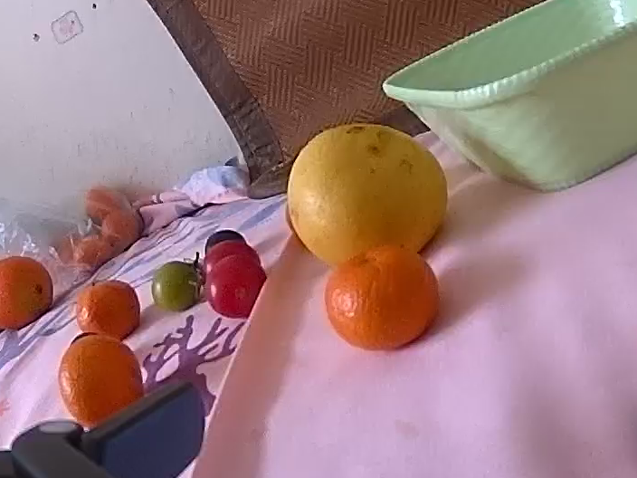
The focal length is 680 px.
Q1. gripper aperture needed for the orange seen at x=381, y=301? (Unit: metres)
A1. It measures about 0.037 m.

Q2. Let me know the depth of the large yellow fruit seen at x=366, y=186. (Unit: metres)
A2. Maybe 0.257 m.

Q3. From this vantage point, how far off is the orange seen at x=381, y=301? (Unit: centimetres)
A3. 21.5 cm, roughly.

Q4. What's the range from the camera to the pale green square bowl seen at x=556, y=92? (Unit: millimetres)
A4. The camera is 243 mm from the pale green square bowl seen at x=556, y=92.

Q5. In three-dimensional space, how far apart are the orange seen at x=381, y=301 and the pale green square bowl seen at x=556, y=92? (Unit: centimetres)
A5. Somewhere around 10.0 cm.

